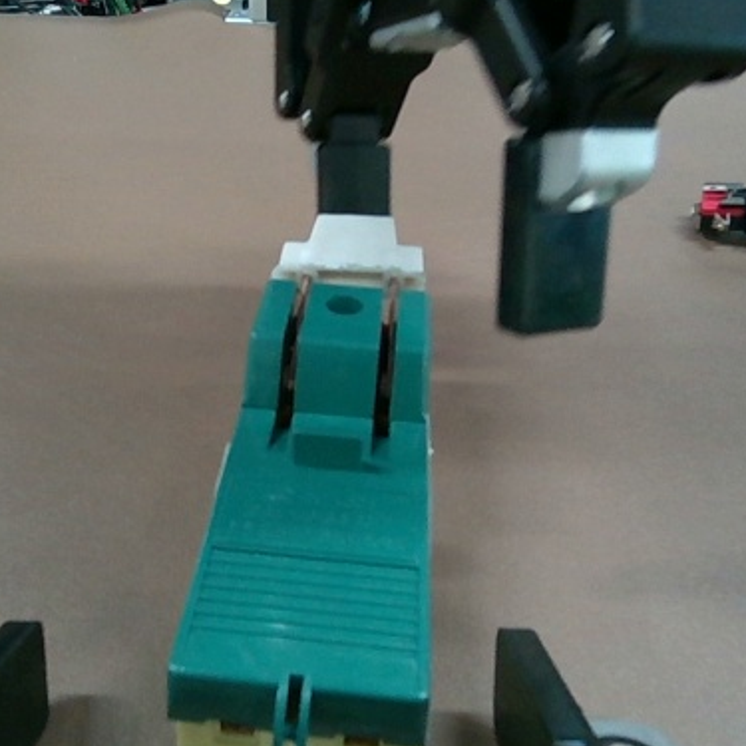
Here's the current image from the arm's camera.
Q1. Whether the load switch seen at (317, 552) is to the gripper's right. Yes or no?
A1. yes

